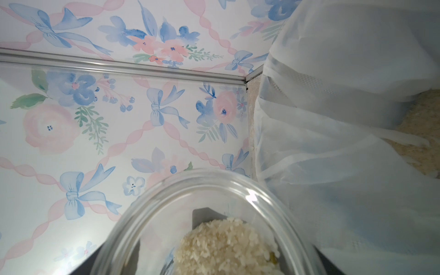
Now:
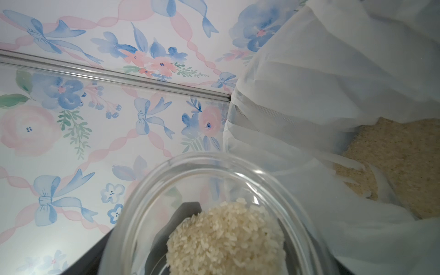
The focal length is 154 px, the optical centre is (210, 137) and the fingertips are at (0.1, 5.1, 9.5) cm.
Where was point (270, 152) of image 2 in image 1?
[313, 131]
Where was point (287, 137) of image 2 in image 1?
[331, 113]
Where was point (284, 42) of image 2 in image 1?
out of view
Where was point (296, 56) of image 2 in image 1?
out of view
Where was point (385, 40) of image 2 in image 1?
out of view
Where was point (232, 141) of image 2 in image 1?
[267, 122]
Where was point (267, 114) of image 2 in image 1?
[305, 86]
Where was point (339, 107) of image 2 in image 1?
[410, 65]
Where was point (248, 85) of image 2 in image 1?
[289, 48]
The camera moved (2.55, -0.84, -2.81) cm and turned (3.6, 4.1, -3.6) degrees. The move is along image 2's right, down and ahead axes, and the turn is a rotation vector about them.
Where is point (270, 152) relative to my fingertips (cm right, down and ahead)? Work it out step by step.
Same point in image 1: (313, 131)
Lens distortion: small
Without the rotation = (313, 131) rotated by (-3.6, -4.1, 3.6) degrees = (298, 147)
Shift in x = 298 - 270 = 28 px
Pixels from centre = 298 - 210 = 88 px
Depth = (focal length * move right - pixels from centre * move ahead) / shift = (154 * 2.55 - 88 * (-2.81)) / 28 = (392.7 - (-247.28)) / 28 = 639.98 / 28 = 22.9 cm
Right of the camera = (x - centre x) * depth / focal length = (270 - 210) * 22.9 / 154 = 8.9 cm
Down from the camera = (y - centre y) * depth / focal length = (152 - 137) * 22.9 / 154 = 2.2 cm
From the fingertips = (right, down, depth) - fingertips = (8.9, 2.2, 22.9) - (0.1, 5.1, 9.5) = (8.8, -2.9, 13.4) cm
Between the fingers? no
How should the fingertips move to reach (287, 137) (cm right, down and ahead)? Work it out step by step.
Same point in image 1: (331, 113)
Lens distortion: small
Without the rotation = (331, 113) rotated by (-3.6, -4.1, 3.6) degrees = (314, 131)
Shift in x = 314 - 287 = 27 px
Pixels from centre = 314 - 210 = 104 px
Depth = (focal length * move right - pixels from centre * move ahead) / shift = (154 * 2.55 - 104 * (-2.81)) / 27 = (392.7 - (-292.24)) / 27 = 684.94 / 27 = 25.4 cm
Right of the camera = (x - centre x) * depth / focal length = (287 - 210) * 25.4 / 154 = 12.7 cm
Down from the camera = (y - centre y) * depth / focal length = (137 - 137) * 25.4 / 154 = 0.0 cm
From the fingertips = (right, down, depth) - fingertips = (12.7, 0.0, 25.4) - (0.1, 5.1, 9.5) = (12.6, -5.1, 15.9) cm
Between the fingers? no
